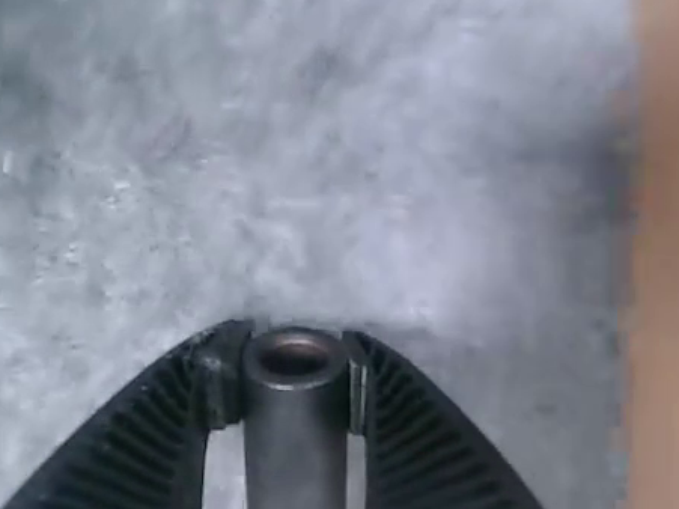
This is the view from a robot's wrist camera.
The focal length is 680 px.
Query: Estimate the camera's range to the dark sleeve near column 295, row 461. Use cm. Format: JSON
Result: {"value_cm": 11.6}
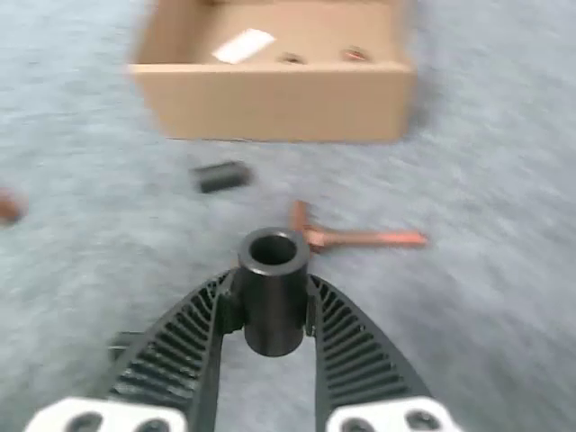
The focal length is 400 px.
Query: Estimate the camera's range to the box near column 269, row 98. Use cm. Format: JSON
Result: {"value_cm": 27.9}
